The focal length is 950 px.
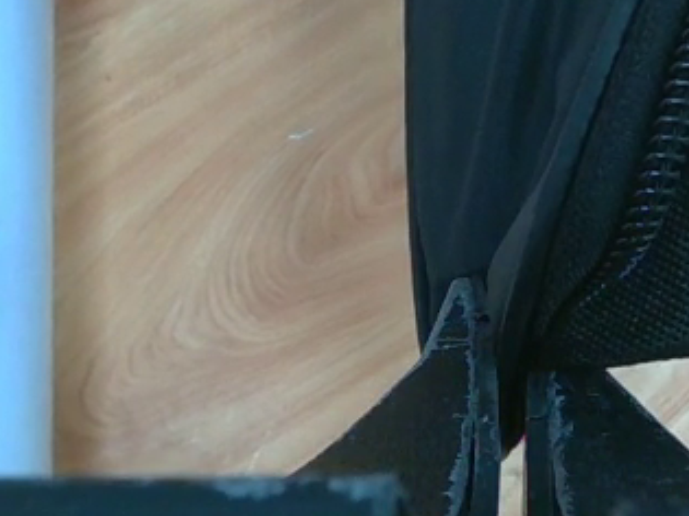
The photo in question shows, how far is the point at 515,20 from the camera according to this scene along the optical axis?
136 millimetres

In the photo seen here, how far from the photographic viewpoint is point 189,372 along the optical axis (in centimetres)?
28.1

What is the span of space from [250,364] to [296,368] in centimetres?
1.3

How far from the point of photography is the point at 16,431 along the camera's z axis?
241 mm

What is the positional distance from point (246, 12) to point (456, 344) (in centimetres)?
19.7

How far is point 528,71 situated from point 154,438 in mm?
183

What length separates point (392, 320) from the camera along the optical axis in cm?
28.1

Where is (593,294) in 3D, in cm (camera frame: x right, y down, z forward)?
(2.8, 0.4, 10.3)

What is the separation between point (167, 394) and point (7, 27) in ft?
0.348

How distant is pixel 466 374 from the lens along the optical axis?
0.339 feet

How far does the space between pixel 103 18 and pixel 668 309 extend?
0.226 m

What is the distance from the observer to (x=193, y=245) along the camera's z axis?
0.283m

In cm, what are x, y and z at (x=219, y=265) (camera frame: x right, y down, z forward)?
(-3.4, 0.2, 28.3)

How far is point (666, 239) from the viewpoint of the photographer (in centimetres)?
10.1

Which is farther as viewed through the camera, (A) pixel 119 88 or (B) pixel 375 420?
(A) pixel 119 88

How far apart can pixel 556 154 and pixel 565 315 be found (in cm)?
1.8

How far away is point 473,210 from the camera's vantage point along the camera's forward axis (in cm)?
13.5

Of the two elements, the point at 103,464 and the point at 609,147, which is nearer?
the point at 609,147

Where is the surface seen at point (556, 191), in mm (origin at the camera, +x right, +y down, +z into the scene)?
(24, -8, 105)

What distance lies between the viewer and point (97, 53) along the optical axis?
28.7cm

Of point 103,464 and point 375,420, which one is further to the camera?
point 103,464
